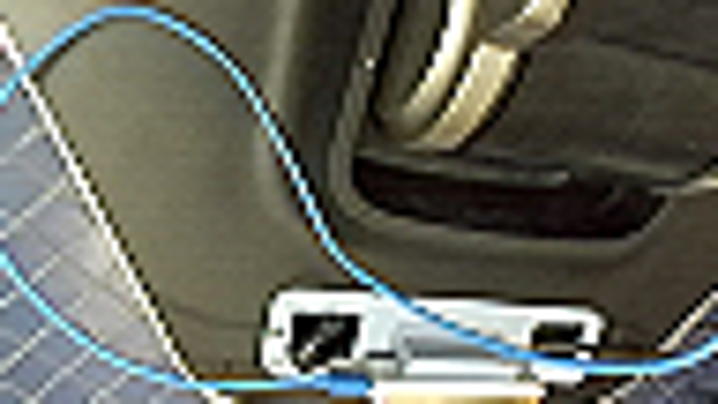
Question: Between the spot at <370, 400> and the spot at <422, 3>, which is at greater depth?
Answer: the spot at <370, 400>

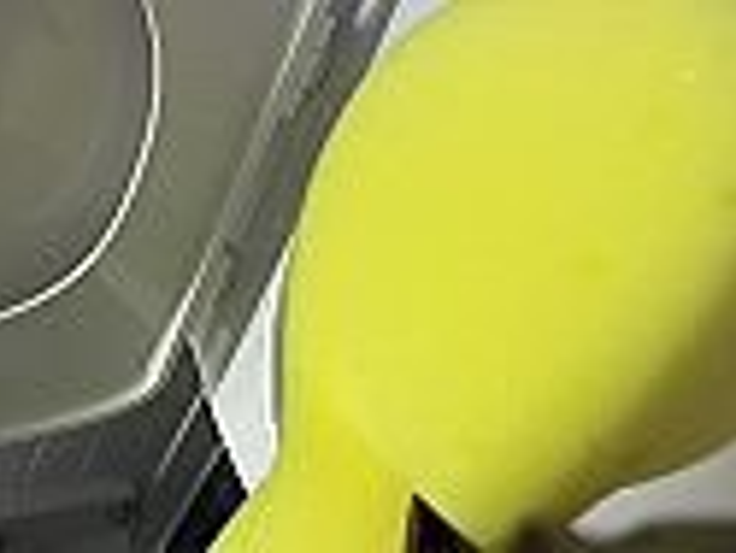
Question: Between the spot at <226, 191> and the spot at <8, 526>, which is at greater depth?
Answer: the spot at <8, 526>

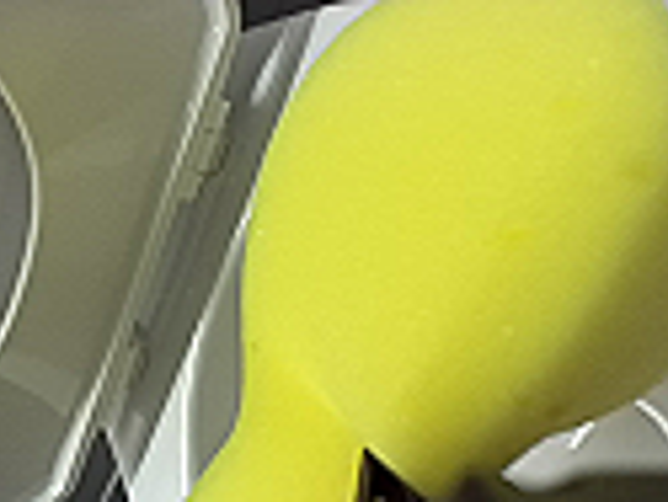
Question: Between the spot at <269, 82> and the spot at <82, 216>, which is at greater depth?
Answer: the spot at <269, 82>

